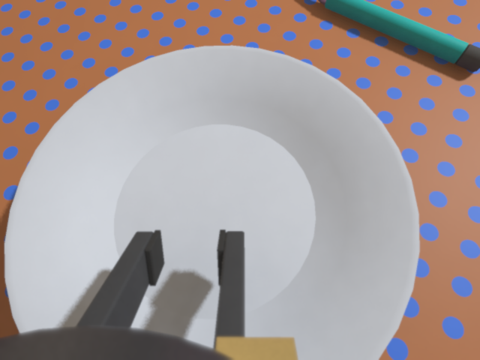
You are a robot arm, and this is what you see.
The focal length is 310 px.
What's the horizontal offset of the plate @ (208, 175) from the tool tip in this view, in centimeters? Number only. Count left as positive. -0.3
Vertically, in the gripper's view, how far is pixel (50, 210) from the jaws' center line, in centimeters? Number only. Positive means up. 0.6
how far left-right is pixel (50, 210) relative to the hand
[centimeters] Number only. Use signs: + is left. 6.6
